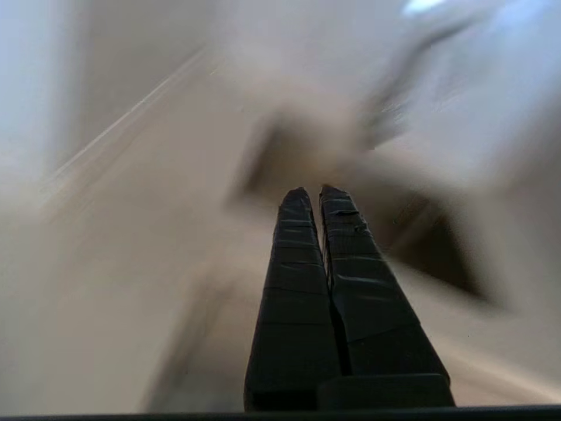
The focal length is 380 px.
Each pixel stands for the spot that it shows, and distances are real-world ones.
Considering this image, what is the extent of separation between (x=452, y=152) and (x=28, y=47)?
987 mm

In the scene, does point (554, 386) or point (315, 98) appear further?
point (315, 98)

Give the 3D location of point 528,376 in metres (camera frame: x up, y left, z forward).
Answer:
(-0.259, -0.385, 0.581)

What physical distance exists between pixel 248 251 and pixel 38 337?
0.853 feet

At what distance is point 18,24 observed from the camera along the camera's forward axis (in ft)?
1.05

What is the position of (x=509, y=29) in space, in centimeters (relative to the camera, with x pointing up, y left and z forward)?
(40.1, -50.8, 84.0)

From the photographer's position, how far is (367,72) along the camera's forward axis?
3.142 feet

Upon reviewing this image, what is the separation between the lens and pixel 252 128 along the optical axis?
80.8 centimetres

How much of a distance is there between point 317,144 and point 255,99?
187 mm

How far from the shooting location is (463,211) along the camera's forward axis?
36.74 inches

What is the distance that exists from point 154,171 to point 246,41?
1.835ft

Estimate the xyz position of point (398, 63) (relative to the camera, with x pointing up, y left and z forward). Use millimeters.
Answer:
(358, -288, 929)

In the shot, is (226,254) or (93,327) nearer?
(93,327)

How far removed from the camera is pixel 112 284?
1.286 feet

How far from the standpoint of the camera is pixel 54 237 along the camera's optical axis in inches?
15.73

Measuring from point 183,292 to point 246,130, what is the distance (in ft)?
1.47

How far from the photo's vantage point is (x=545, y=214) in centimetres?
89.6

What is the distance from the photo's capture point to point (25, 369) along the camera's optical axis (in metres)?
0.30

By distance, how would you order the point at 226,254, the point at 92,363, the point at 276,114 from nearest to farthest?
1. the point at 92,363
2. the point at 226,254
3. the point at 276,114

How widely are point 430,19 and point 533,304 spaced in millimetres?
648

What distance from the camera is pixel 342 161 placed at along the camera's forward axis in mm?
902

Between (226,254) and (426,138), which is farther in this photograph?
(426,138)

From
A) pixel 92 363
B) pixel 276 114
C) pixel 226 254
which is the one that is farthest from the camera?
pixel 276 114
